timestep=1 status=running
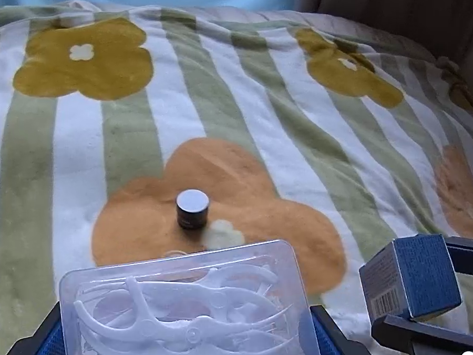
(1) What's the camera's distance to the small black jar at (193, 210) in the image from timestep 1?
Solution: 34.2 cm from the camera.
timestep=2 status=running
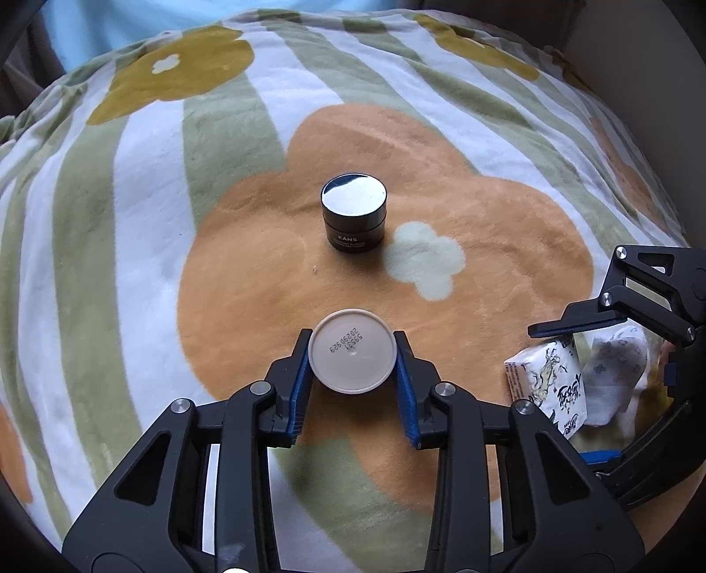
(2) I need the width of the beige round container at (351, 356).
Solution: The beige round container at (351, 356): about 3.4 cm.
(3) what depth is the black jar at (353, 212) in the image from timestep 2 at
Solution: Roughly 13.1 cm from the viewpoint.
